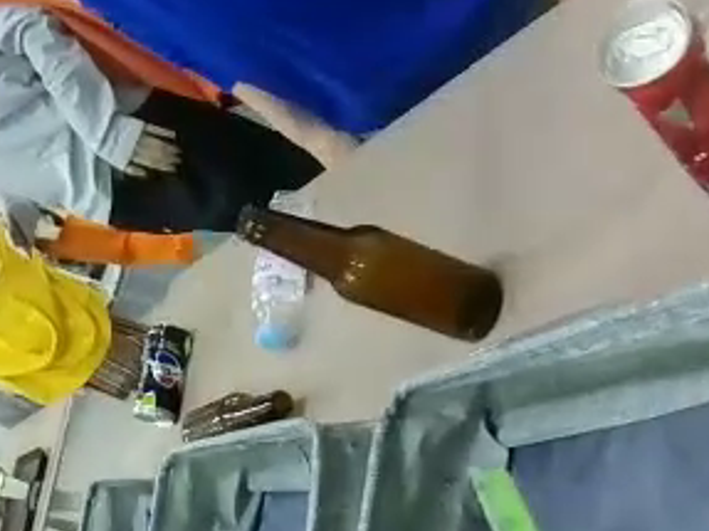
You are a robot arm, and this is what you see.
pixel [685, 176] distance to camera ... 0.504 m
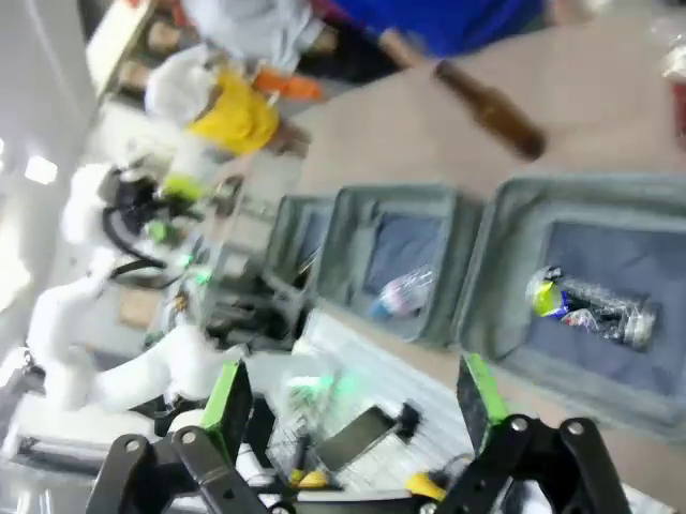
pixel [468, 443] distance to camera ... 0.606 m
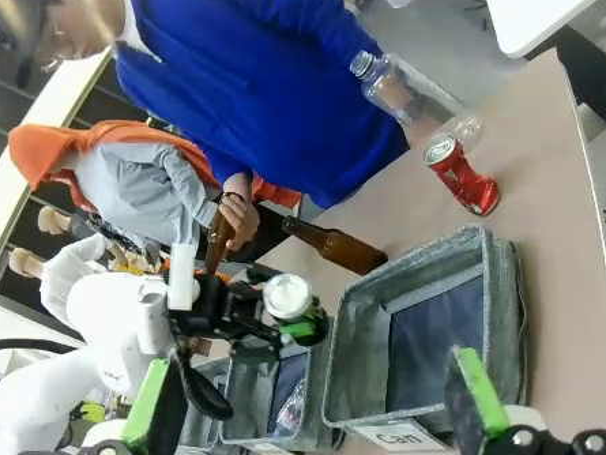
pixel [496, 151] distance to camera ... 0.686 m
